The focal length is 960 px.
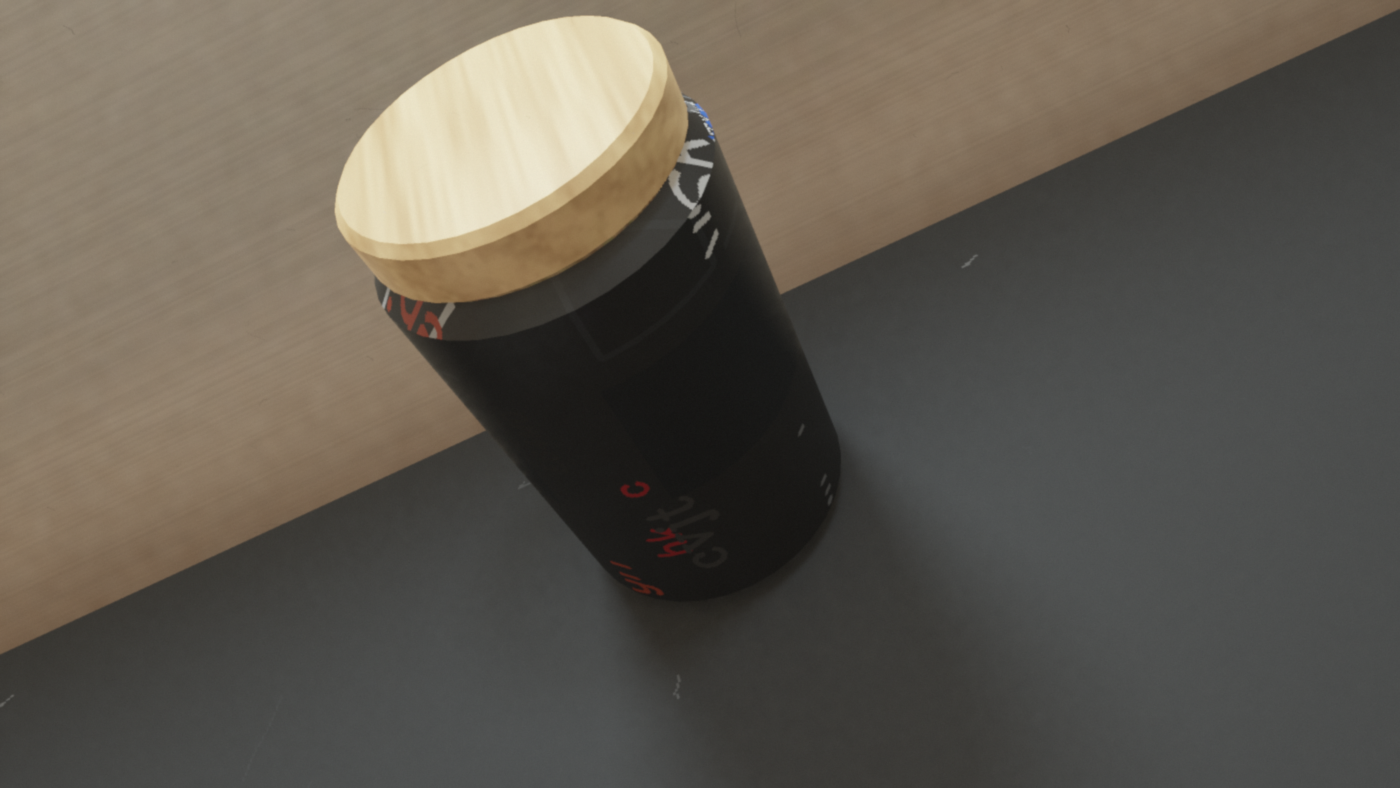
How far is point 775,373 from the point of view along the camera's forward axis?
217 mm

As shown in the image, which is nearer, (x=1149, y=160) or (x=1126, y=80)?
(x=1149, y=160)

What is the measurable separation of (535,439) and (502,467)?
11.8cm

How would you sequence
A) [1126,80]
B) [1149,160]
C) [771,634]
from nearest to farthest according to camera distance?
[771,634] < [1149,160] < [1126,80]

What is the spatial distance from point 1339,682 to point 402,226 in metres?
0.204

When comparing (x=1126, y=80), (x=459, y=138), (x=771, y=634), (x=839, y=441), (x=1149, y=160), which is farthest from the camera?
(x=1126, y=80)

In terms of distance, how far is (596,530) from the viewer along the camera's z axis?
0.232 m

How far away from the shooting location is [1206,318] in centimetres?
25.8

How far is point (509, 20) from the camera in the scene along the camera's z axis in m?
0.332

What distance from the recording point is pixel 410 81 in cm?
33.8

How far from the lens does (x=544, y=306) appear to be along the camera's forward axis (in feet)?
0.568

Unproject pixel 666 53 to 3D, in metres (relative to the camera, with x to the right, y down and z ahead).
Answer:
(-0.012, -0.126, 0.355)

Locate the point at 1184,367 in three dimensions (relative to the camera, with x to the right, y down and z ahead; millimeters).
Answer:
(127, -7, 251)

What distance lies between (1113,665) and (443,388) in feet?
1.027

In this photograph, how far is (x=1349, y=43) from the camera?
0.994 ft

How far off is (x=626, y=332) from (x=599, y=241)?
1.9cm

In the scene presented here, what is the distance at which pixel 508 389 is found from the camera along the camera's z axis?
189 mm

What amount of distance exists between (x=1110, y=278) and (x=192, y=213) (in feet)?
1.031

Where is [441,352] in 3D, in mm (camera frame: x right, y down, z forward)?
(-50, -8, 186)

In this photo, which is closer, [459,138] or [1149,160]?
[459,138]

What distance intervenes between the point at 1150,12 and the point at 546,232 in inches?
13.35

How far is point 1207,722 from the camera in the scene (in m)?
0.198

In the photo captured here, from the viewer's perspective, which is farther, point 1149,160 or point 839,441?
point 1149,160
